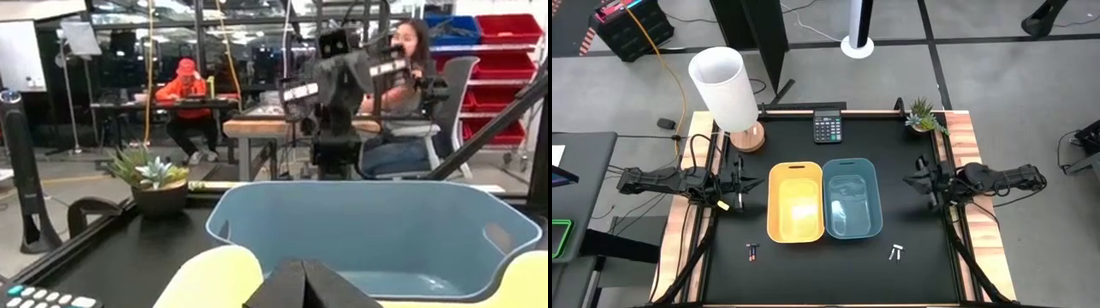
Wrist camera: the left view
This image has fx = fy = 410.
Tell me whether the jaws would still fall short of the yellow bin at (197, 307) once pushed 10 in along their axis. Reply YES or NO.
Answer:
NO.
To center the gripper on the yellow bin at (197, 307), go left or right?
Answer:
Left.
